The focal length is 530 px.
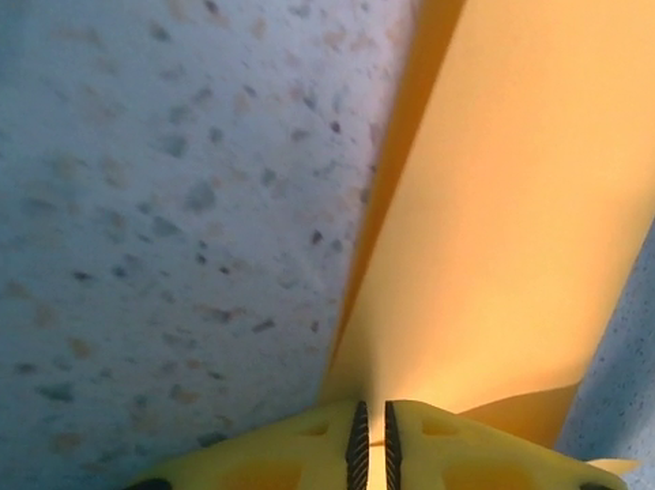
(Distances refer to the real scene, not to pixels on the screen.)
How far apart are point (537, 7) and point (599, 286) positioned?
89 mm

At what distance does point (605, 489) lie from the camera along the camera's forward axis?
0.06m

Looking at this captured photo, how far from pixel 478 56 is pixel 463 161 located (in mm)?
17

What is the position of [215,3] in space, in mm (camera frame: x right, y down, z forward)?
(-12, -26, 56)

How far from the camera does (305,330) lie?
8.0 cm

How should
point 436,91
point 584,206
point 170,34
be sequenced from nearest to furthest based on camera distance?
point 170,34, point 436,91, point 584,206

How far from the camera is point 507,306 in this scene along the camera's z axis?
11.6cm

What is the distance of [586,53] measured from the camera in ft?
0.34

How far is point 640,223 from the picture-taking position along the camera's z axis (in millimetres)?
152

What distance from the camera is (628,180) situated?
13.7cm

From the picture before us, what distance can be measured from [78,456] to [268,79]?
4.9cm

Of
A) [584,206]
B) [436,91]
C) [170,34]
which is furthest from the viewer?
[584,206]

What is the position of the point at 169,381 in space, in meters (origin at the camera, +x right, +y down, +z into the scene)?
(-0.020, 0.017, 0.068)

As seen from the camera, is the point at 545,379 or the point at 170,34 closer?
the point at 170,34

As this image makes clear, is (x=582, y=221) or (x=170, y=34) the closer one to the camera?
(x=170, y=34)

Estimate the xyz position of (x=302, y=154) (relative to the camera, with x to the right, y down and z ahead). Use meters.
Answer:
(-0.003, -0.012, 0.069)

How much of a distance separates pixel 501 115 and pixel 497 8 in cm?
1.8

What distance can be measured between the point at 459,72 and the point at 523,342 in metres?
0.07

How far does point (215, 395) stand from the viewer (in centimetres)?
7.4

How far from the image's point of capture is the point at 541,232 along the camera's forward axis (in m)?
0.12

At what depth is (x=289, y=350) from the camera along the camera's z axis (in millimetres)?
79

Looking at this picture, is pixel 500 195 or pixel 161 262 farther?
pixel 500 195
